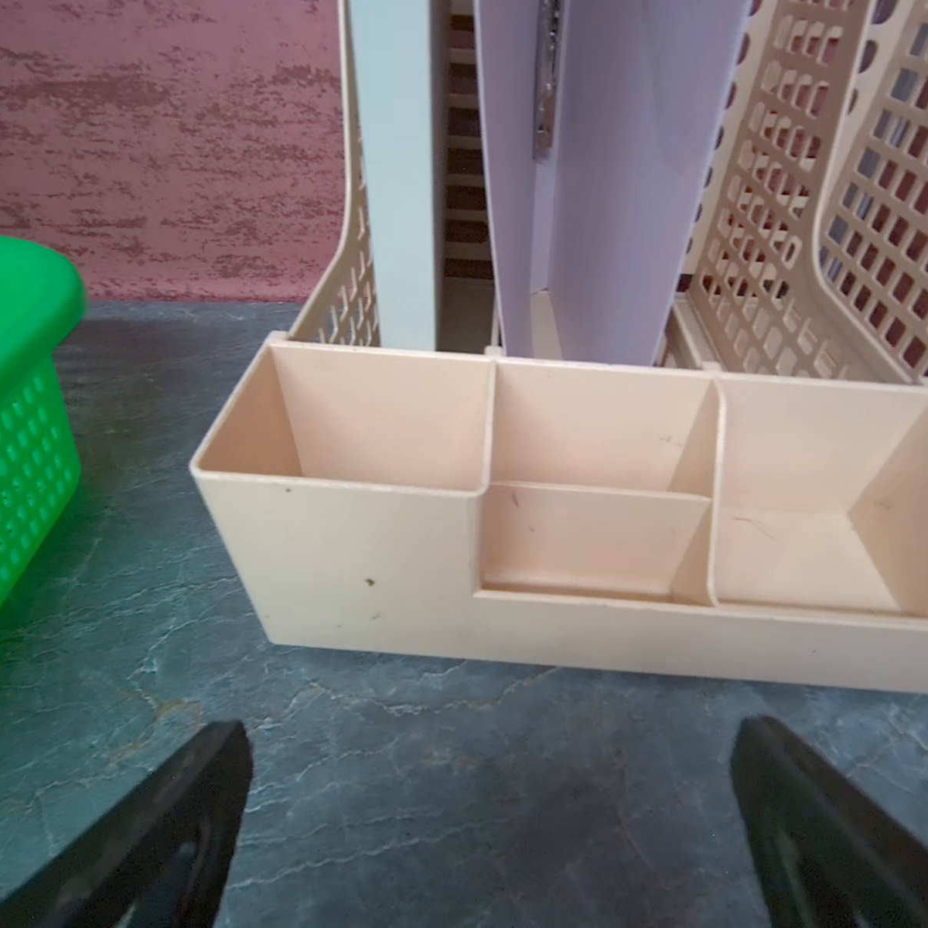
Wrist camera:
Q1. How far do I shift left or right to line up with the beige file organizer at (634, 643) (millimeters)?
A1. right 53

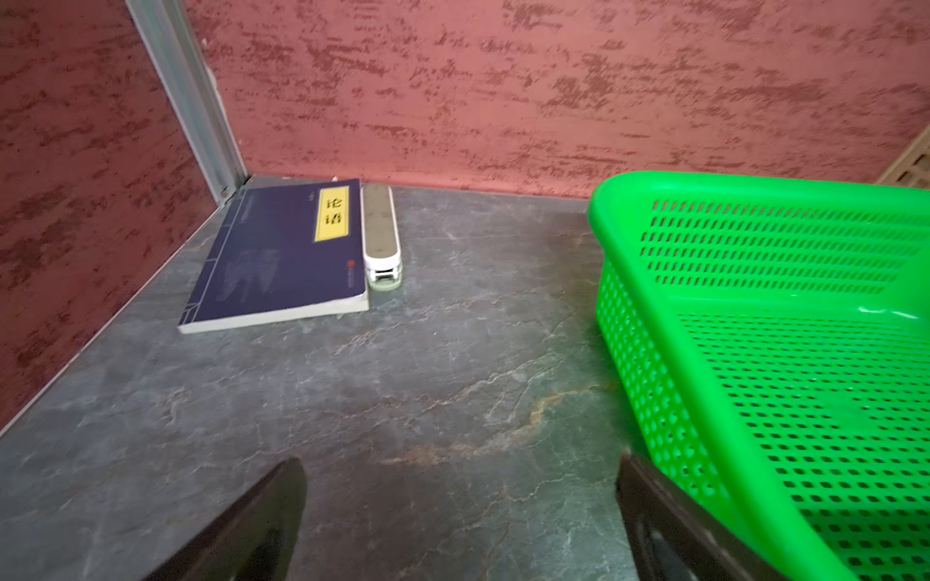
Q2. How far do I shift left or right to line up with the blue book at (282, 252) (millimeters)?
A2. left 159

